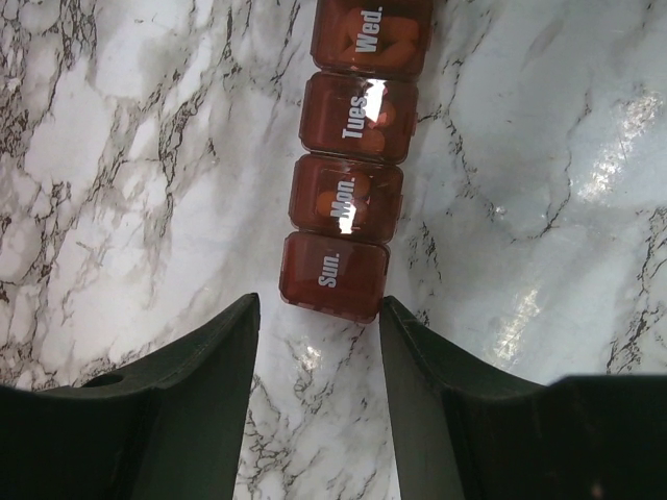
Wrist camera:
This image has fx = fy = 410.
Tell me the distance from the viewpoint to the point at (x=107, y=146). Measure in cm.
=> 19.3
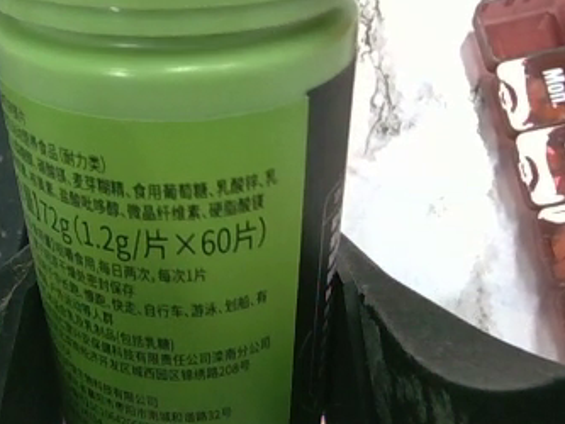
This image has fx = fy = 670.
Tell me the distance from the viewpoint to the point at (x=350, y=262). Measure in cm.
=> 11.9
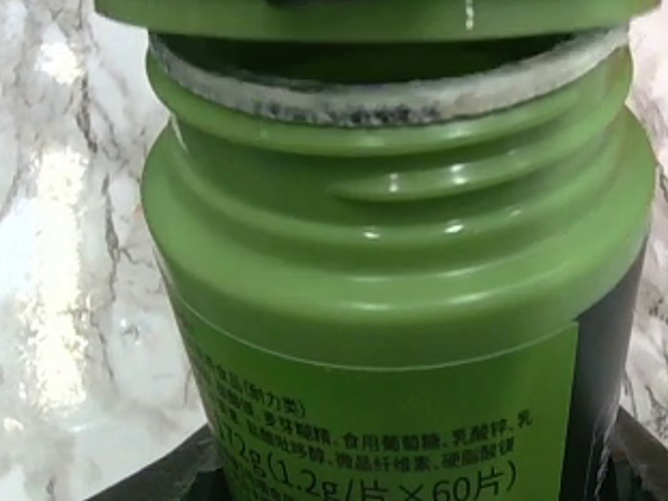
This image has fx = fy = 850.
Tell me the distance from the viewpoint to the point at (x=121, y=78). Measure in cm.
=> 34.5
